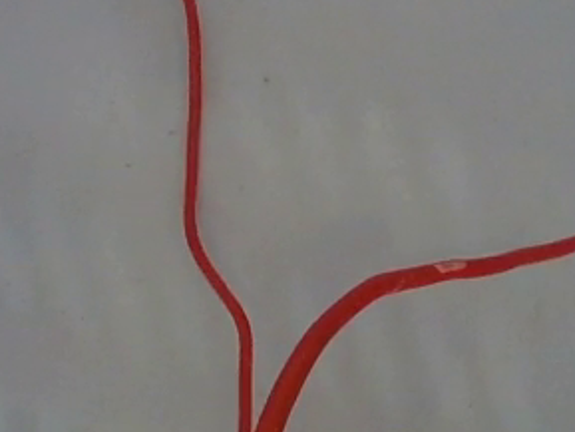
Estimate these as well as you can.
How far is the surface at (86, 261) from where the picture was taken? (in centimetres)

19.1 centimetres

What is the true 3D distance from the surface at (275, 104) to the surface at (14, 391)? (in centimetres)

9.6 centimetres

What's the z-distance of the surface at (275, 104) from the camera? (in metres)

0.190 metres

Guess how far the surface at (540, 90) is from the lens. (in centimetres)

18.6 centimetres

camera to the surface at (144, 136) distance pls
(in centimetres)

19.2 centimetres

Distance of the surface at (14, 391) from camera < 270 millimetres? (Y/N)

Y

